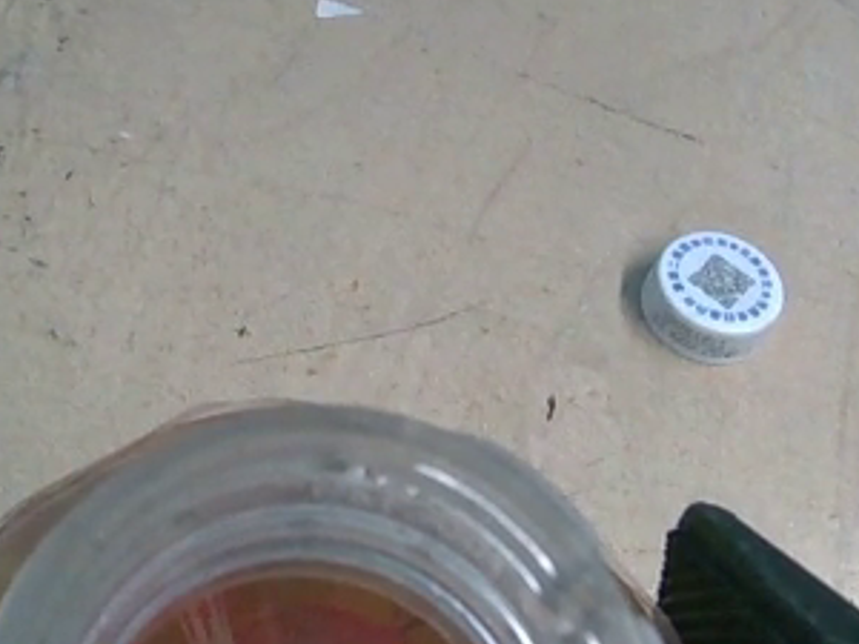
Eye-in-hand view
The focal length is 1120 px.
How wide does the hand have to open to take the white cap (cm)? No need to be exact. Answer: Approximately 3cm.
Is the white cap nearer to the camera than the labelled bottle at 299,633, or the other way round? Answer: The labelled bottle.
